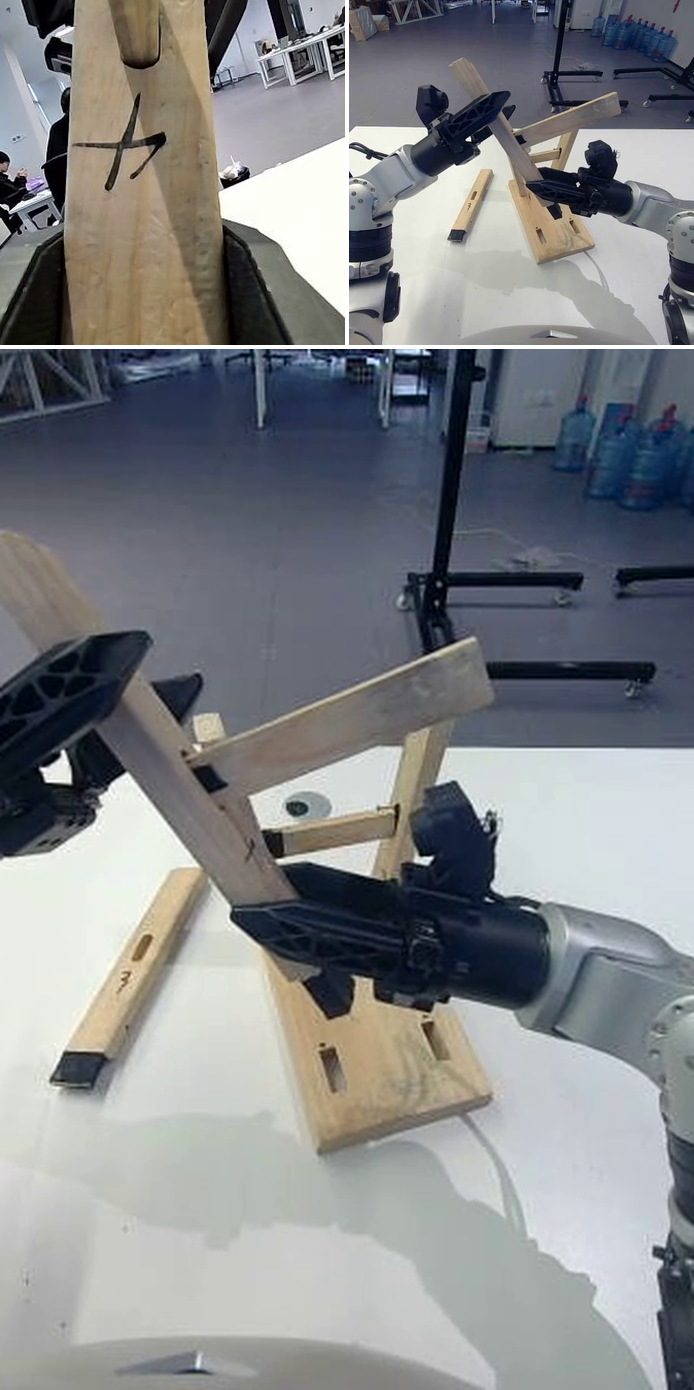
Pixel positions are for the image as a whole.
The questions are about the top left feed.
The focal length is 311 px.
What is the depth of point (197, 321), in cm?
7.7
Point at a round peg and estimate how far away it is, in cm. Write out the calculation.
Location: (131, 2)
Edge pixels: (110, 10), (159, 7)
Size in pixels = sqrt((159 - 110)**2 + (10 - 7)**2) = 49 px
Physical size ~ 1.3 cm
Distance from the camera = focal length * physical size / size in pixels = 311 * 1.3 / 49 = 8.3 cm
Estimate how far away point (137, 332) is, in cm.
7.8
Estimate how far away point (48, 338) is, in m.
0.073
